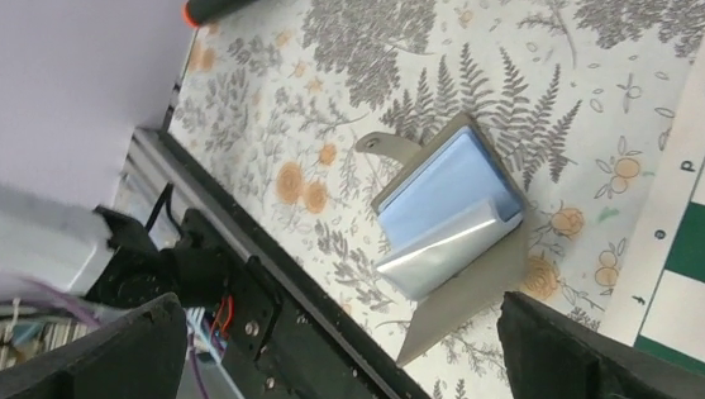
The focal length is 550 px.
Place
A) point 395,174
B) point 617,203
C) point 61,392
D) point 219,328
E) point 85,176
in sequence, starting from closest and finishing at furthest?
point 61,392
point 617,203
point 395,174
point 219,328
point 85,176

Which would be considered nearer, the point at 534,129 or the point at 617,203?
the point at 617,203

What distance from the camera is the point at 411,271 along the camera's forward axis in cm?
35.2

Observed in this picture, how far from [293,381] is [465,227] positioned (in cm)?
24.6

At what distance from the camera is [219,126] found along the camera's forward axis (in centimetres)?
60.9

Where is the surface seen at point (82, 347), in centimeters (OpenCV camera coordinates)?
(-5.1, 2.8, 10.1)

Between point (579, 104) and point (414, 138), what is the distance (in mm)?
122

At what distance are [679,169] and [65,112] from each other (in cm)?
68.6

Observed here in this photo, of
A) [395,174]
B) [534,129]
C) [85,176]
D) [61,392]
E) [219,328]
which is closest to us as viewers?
[61,392]

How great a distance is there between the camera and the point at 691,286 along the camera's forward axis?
0.898 feet

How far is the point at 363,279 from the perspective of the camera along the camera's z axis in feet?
1.426

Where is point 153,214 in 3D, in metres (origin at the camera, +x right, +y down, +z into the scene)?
(-0.244, 0.019, 0.667)

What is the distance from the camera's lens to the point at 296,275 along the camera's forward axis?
49.7 centimetres

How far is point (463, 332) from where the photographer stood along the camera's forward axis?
1.199ft

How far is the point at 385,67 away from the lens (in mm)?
439

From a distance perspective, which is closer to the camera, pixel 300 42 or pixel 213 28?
pixel 300 42

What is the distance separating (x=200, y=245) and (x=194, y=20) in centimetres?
24.9

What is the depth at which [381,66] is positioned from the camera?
44.2cm

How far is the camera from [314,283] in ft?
1.575

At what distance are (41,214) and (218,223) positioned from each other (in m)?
0.195

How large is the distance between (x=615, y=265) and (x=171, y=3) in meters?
0.636

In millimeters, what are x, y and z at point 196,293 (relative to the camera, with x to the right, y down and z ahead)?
(-152, 92, 527)
